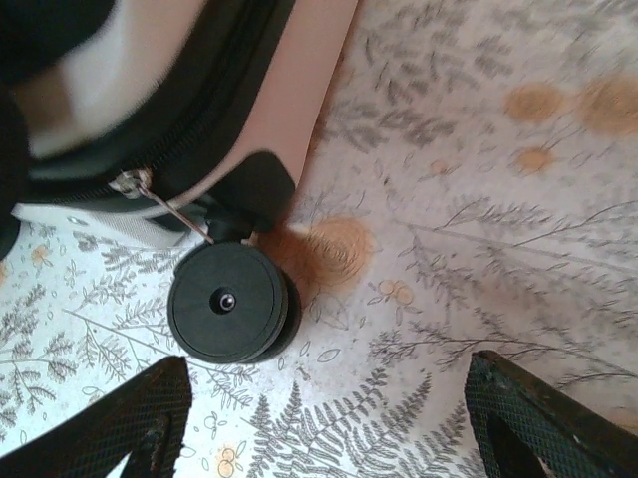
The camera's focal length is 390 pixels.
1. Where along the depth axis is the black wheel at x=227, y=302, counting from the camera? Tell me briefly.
Close to 176 millimetres.
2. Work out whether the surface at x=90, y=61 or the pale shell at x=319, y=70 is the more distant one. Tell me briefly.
The pale shell at x=319, y=70 lies farther out.
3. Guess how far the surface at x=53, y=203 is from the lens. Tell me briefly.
Roughly 140 millimetres from the viewpoint.
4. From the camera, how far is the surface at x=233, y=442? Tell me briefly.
The surface at x=233, y=442 sits about 197 millimetres away.
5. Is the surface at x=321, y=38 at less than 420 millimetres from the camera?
yes
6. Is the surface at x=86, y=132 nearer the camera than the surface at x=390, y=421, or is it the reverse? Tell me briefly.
Looks like the surface at x=86, y=132.
